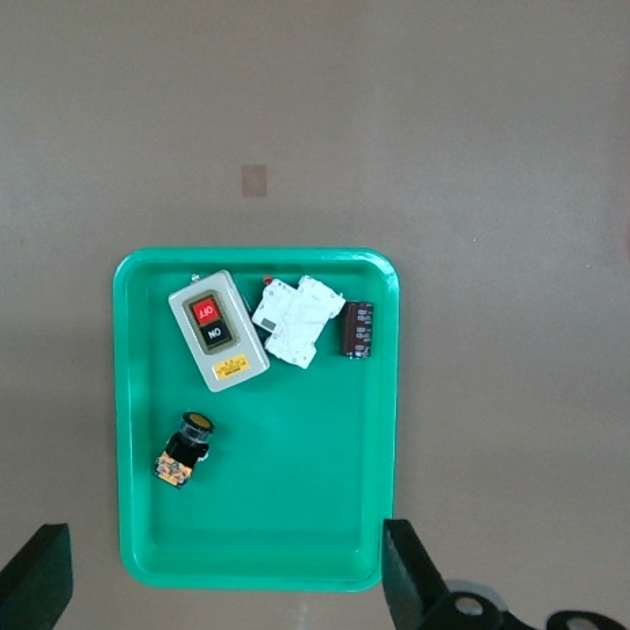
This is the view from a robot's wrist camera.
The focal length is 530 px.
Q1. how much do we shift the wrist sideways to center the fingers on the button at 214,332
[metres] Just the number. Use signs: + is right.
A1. -0.033

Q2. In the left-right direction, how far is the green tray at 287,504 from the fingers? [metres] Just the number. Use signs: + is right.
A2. 0.035

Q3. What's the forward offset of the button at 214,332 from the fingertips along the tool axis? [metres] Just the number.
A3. 0.301

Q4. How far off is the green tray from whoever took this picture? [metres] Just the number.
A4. 0.530

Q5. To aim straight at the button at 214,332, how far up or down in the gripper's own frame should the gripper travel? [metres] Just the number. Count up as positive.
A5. 0.036

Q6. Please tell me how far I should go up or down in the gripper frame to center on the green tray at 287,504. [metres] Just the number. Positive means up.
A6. -0.142

